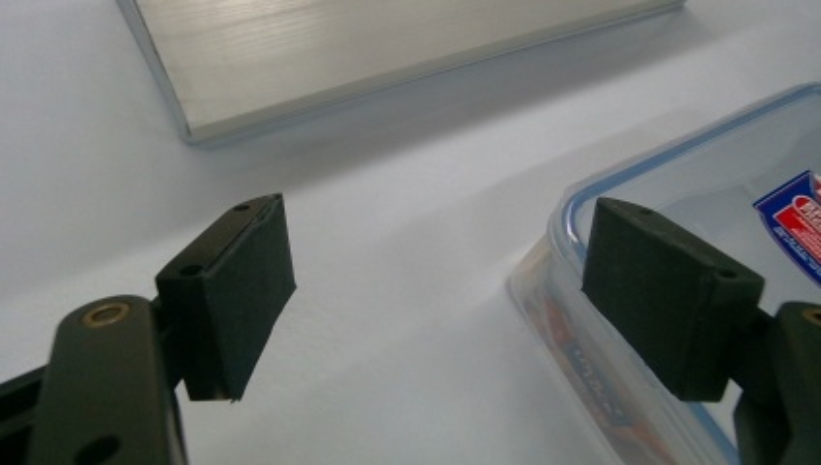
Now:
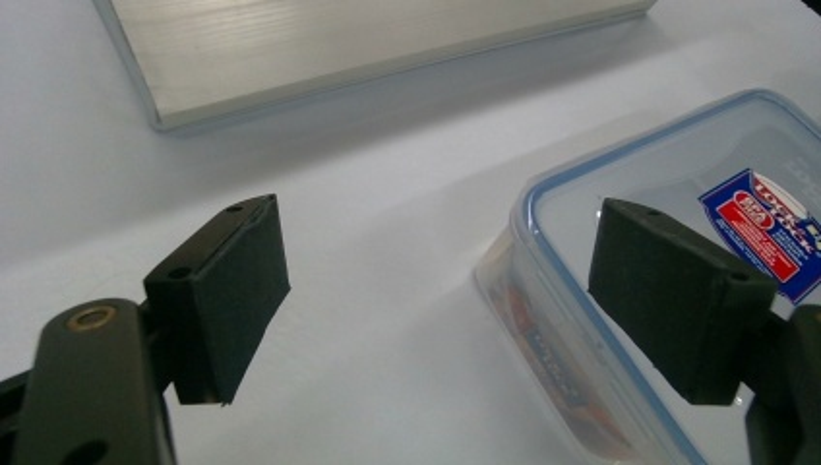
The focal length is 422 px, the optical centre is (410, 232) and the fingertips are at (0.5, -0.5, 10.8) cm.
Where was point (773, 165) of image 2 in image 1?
out of view
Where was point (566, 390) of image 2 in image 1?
[609, 408]
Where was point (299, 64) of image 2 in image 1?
[325, 72]
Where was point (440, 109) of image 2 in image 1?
[470, 112]
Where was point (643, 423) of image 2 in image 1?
[699, 450]
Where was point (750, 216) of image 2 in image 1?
[812, 222]
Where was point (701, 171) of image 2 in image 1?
[755, 175]
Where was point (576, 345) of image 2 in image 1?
[622, 365]
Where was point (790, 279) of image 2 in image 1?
out of view
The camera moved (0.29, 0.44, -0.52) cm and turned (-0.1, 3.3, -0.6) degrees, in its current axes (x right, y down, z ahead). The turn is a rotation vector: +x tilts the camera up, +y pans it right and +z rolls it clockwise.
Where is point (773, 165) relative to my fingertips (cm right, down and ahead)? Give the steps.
Match in image 1: out of view, so can't triangulate
Depth by eye ≈ 19.3 cm
Right of the camera ≈ 16.8 cm
Down from the camera ≈ -3.1 cm
Offset = (right, down, depth) - fingertips = (16.8, -3.1, 19.3) - (0.5, -0.5, 10.8) = (16.3, -2.6, 8.5) cm
Would closing now pinch that exact spot? no
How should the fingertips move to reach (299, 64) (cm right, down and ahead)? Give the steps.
Match in image 1: (325, 72)
Lens distortion: small
Corrected for the turn = (325, 72) rotated by (0.1, -3.3, 0.6) degrees = (301, 68)
Shift in y = 68 - 64 = 4 px, too small to triangulate
Depth by eye ≈ 23.6 cm
Right of the camera = (x - centre x) * depth / focal length = (299 - 410) * 23.6 / 422 = -6.2 cm
Down from the camera = (y - centre y) * depth / focal length = (64 - 232) * 23.6 / 422 = -9.4 cm
Offset = (right, down, depth) - fingertips = (-6.2, -9.4, 23.6) - (0.5, -0.5, 10.8) = (-6.7, -8.9, 12.8) cm
Would closing now pinch that exact spot? no
